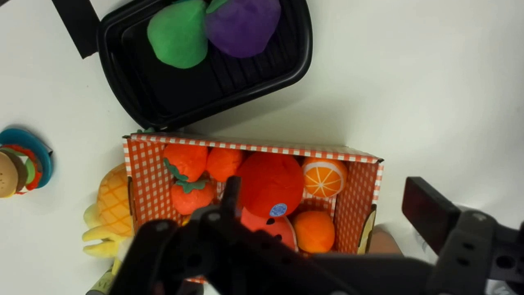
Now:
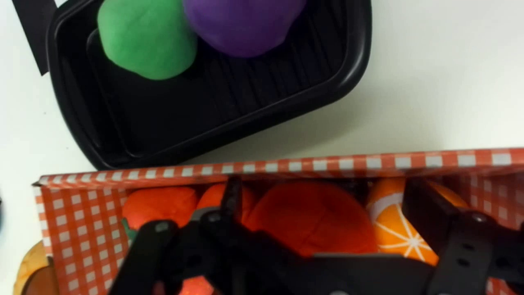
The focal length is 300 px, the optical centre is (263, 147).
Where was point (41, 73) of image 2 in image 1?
[82, 57]
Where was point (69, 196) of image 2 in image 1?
[138, 144]
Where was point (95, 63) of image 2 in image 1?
[129, 52]
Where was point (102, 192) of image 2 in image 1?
[153, 142]
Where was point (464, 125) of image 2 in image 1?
[360, 94]
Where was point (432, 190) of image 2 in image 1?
on the gripper
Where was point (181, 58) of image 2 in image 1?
[200, 56]
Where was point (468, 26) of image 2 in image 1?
[363, 40]
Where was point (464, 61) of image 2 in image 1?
[361, 59]
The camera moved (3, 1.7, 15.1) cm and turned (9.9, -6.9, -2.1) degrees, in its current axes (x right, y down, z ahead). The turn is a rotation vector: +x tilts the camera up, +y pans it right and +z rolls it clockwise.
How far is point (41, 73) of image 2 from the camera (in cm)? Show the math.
Same point in image 1: (82, 57)
Lens distortion: small
Corrected for the turn = (82, 57) rotated by (-9.9, 6.9, 2.1) degrees = (136, 110)
Shift in x = 136 - 41 = 95 px
Pixels from centre = 136 - 263 = -127 px
Depth = (focal length * move right - pixels from centre * move ahead) / shift = (300 * 3 - (-127) * 15.1) / 95 = (900 - (-1917.7)) / 95 = 2817.7 / 95 = 29.7 cm
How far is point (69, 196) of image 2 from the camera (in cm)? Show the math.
Same point in image 1: (138, 144)
Lens distortion: small
Corrected for the turn = (138, 144) rotated by (-9.9, 6.9, 2.1) degrees = (177, 192)
Shift in x = 177 - 69 = 108 px
Pixels from centre = 177 - 263 = -86 px
Depth = (focal length * move right - pixels from centre * move ahead) / shift = (300 * 3 - (-86) * 15.1) / 108 = (900 - (-1298.6)) / 108 = 2198.6 / 108 = 20.4 cm
